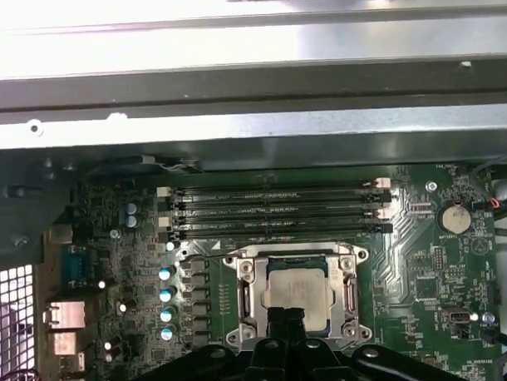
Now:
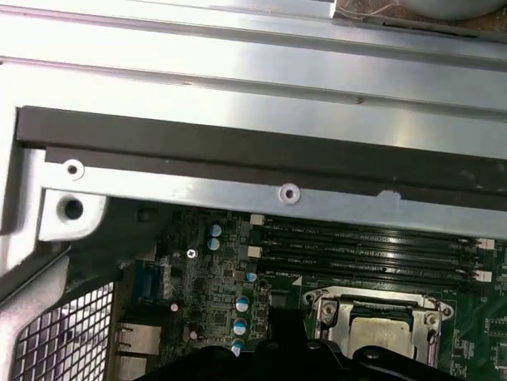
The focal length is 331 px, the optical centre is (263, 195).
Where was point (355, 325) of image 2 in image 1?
[272, 278]
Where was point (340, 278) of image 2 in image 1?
[255, 237]
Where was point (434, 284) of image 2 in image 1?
[345, 230]
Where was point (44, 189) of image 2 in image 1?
out of view
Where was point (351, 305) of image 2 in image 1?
[266, 260]
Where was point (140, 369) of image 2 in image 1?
[71, 343]
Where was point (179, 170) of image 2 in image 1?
out of view
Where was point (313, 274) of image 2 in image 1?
[230, 237]
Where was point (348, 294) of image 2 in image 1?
[265, 250]
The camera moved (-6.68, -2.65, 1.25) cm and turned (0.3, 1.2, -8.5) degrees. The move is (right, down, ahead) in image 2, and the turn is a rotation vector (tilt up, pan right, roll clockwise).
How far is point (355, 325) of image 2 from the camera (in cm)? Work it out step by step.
In image 1: (272, 278)
Lens distortion: small
With the camera's turn undone = (272, 278) rotated by (-0.3, -1.2, 8.5) degrees = (253, 280)
Disparity in x = 253 - 355 = -102 px
Pixels from centre = 253 - 263 = -10 px
Depth = (focal length * move right - pixels from centre * move ahead) / disparity = (331 * (-6.68) - (-10) * 1.25) / (-102) = (-2211.08 - (-12.5)) / (-102) = -2198.58 / (-102) = 21.6 cm
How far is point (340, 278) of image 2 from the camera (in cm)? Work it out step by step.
In image 1: (255, 237)
Lens distortion: small
With the camera's turn undone = (255, 237) rotated by (-0.3, -1.2, 8.5) degrees = (242, 237)
Disparity in x = 242 - 340 = -98 px
Pixels from centre = 242 - 263 = -21 px
Depth = (focal length * move right - pixels from centre * move ahead) / disparity = (331 * (-6.68) - (-21) * 1.25) / (-98) = (-2211.08 - (-26.25)) / (-98) = -2184.83 / (-98) = 22.3 cm
